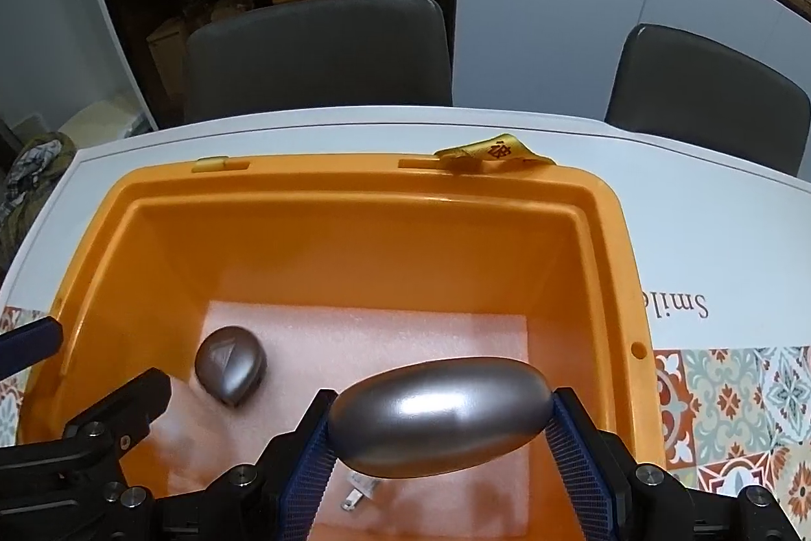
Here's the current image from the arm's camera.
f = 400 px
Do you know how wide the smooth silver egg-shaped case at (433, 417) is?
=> ~1.2 inches
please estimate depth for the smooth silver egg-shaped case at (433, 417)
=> ~3.7 inches
